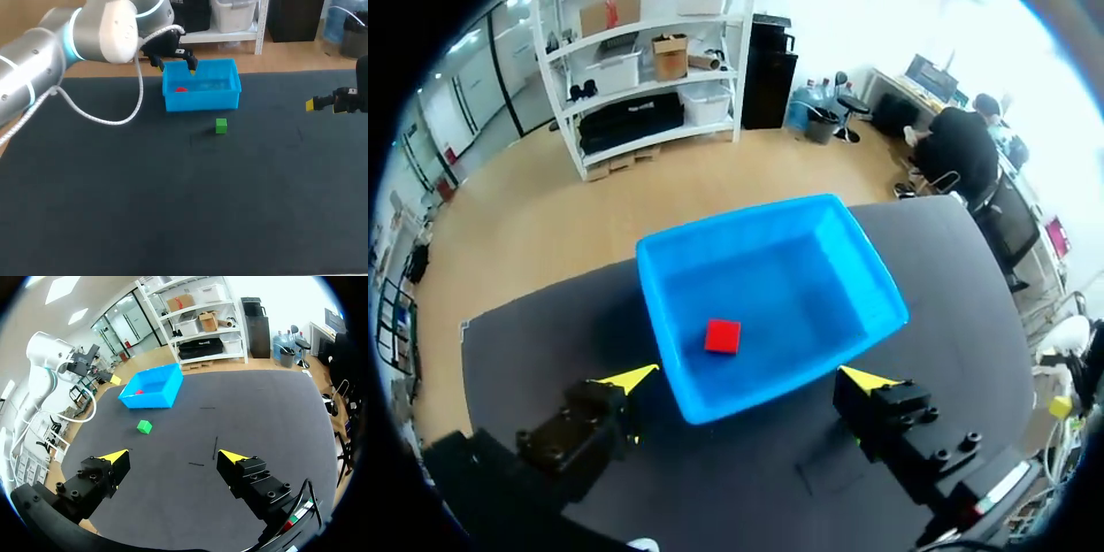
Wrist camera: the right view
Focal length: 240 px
> Which of the red cube at pixel (x=722, y=336) or the surface at (x=653, y=114) is the shorter distance from the camera?
the red cube at pixel (x=722, y=336)
> Which of the blue box at pixel (x=874, y=280) or the surface at (x=667, y=201) is the shorter distance from the camera?
the blue box at pixel (x=874, y=280)
> Which of the surface at (x=822, y=313) or the surface at (x=584, y=255) is the shorter distance from the camera?
the surface at (x=822, y=313)
> Which of the surface at (x=672, y=348) or the surface at (x=589, y=233) is the shorter distance from the camera?
the surface at (x=672, y=348)
